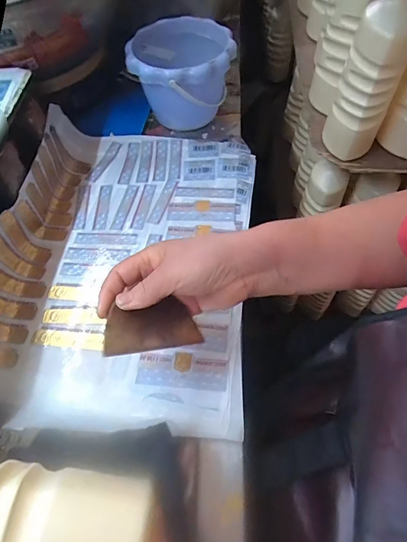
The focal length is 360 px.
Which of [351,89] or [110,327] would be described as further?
[351,89]

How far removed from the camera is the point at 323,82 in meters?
0.565

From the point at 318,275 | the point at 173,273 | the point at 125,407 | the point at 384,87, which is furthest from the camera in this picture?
the point at 384,87

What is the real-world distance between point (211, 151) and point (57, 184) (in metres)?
0.236

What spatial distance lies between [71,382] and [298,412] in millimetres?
239

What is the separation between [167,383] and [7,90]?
15.53 inches

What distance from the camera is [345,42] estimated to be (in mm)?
507

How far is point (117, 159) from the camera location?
0.556m

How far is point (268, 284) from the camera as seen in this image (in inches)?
12.19

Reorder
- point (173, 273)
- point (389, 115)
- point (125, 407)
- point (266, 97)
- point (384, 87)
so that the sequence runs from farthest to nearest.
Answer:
point (266, 97) > point (389, 115) > point (384, 87) > point (125, 407) > point (173, 273)

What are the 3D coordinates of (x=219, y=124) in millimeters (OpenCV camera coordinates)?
(27, -248, 601)

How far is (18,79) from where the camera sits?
0.439 m

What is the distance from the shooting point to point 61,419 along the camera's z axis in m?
0.356

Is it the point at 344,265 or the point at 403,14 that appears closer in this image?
the point at 344,265

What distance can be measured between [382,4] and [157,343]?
42.2cm

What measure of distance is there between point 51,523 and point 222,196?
414mm

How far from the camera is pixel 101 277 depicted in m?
0.442

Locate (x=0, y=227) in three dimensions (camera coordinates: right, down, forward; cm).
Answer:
(-23.9, -5.2, 42.2)

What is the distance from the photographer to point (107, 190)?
52.6 centimetres

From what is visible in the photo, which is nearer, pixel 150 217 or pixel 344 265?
pixel 344 265

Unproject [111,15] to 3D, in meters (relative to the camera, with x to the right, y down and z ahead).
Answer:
(-0.146, -0.403, 0.563)

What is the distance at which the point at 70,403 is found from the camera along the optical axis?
366 millimetres

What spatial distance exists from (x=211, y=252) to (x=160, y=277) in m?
0.049
